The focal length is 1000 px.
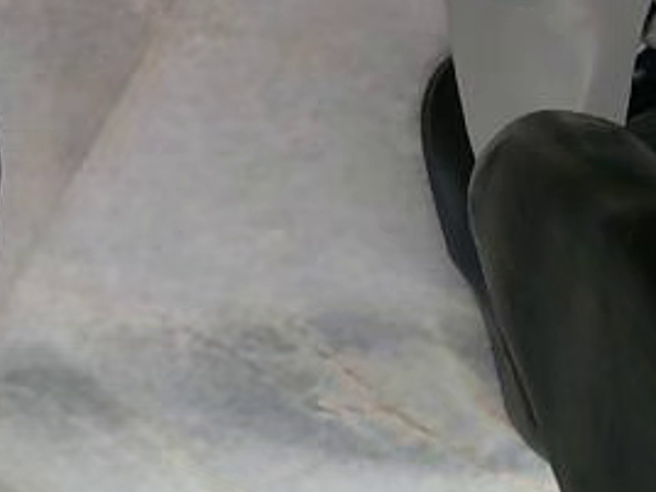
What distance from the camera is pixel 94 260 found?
1.737 feet

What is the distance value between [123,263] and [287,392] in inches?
4.46

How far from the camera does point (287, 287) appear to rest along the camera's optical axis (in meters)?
0.54

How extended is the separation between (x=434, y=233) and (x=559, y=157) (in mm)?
438

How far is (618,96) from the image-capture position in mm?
207

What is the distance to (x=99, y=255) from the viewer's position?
1.736 ft

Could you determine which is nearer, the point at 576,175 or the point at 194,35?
the point at 576,175

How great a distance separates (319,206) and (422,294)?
71 mm

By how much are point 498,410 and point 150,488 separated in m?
0.19

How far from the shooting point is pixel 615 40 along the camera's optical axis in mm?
194

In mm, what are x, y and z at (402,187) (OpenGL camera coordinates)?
(38, 32, -524)

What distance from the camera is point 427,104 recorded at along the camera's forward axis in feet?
1.67

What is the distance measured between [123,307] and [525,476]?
231 millimetres

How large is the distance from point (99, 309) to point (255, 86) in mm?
150

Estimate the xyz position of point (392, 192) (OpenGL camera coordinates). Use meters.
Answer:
(0.033, 0.030, -0.525)

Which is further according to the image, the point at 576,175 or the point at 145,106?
the point at 145,106

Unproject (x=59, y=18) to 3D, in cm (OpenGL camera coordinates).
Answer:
(-14.2, 12.1, -49.9)

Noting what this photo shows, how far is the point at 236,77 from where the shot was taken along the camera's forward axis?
20.03 inches

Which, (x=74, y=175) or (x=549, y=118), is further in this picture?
(x=74, y=175)

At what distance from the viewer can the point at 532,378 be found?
9.9 centimetres

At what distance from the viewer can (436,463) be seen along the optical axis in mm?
557
